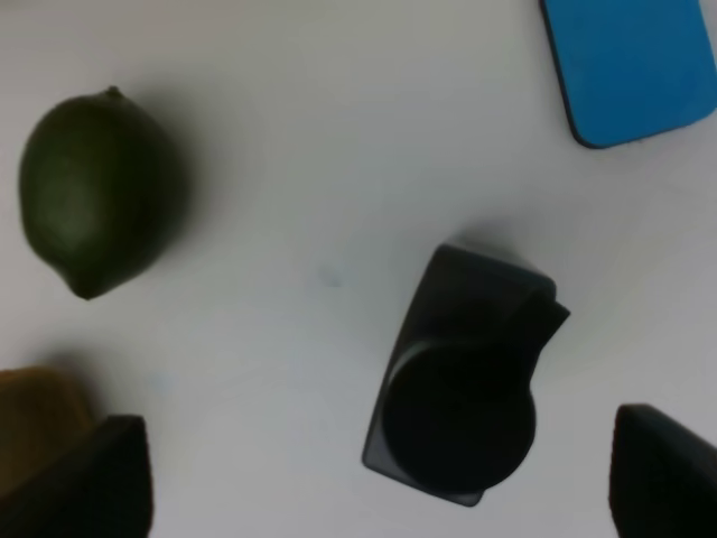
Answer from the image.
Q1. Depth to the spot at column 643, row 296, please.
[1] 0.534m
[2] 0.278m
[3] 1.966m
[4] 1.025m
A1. 2

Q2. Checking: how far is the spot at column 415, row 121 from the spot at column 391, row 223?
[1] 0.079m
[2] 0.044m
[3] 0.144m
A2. 2

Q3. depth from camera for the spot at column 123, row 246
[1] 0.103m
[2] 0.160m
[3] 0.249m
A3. 3

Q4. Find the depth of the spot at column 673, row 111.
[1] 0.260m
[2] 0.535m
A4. 1

